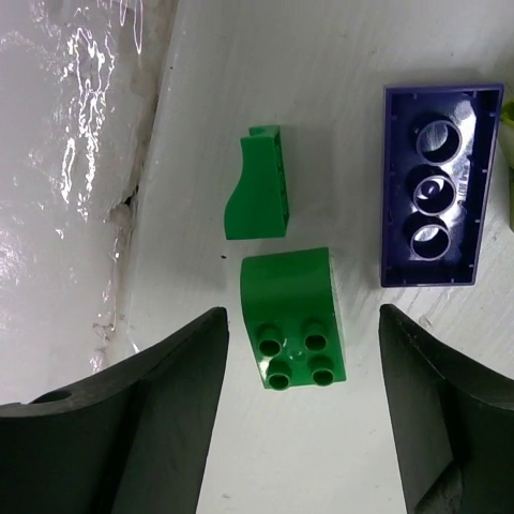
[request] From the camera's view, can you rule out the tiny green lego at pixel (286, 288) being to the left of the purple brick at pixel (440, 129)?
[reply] No.
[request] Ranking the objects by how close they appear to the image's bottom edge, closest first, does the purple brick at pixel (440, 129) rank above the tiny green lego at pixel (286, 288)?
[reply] No.
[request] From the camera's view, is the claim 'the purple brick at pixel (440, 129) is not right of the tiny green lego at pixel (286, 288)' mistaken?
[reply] Yes.
